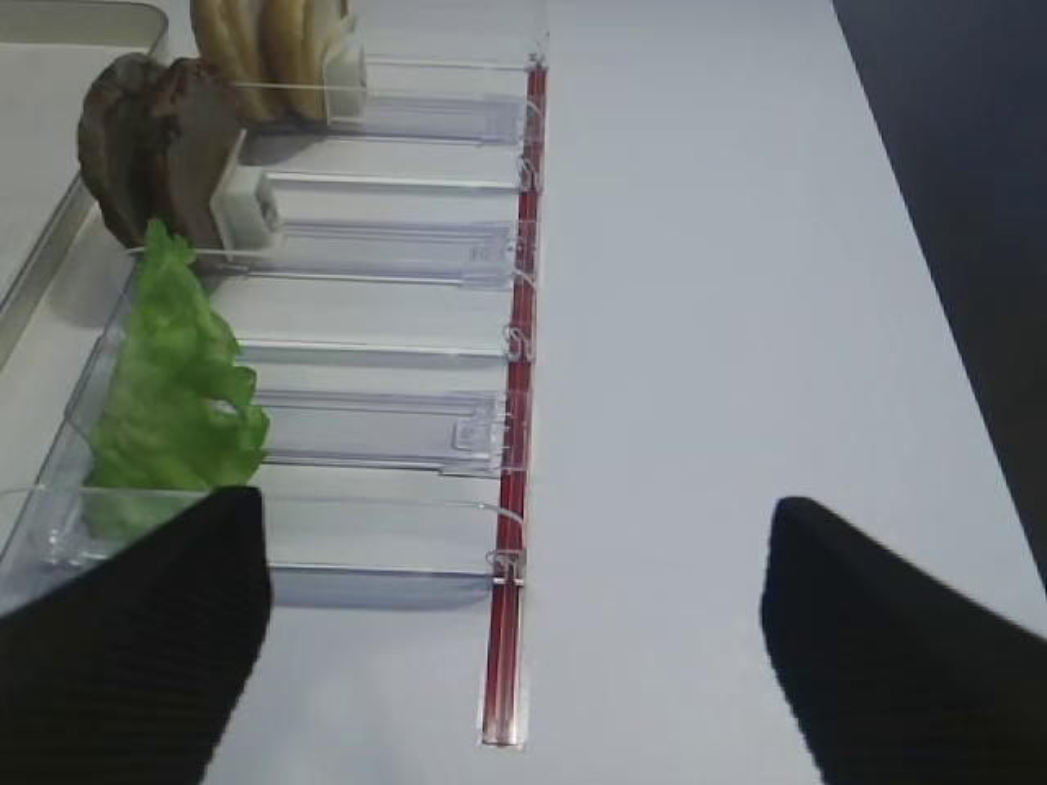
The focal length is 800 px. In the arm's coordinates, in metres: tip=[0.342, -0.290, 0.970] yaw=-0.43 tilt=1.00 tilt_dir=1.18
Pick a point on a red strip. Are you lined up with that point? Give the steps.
Red strip: pixel (507, 604)
Going straight down, the gripper lands at: (548, 756)
Error right in the picture ≈ -0.014 m
Error up in the picture ≈ 0.052 m
Picture right, in the arm's axes = (cos(yaw), sin(yaw)) = (cos(-0.43), sin(-0.43)) = (0.909, -0.417)
Picture up, in the arm's axes = (-sin(yaw), cos(yaw)) = (0.417, 0.909)
Move = error right × picture right + error up × picture up = -0.014 × (0.909, -0.417) + 0.052 × (0.417, 0.909) = (0.009, 0.053) m
Target = tip + move = (0.342, -0.290) + (0.009, 0.053) = (0.351, -0.237) m
Length of the move = √(0.009² + 0.053²) = 0.054 m
Lined up (within 0.02 m)? 0.054 ≥ 0.02, so no
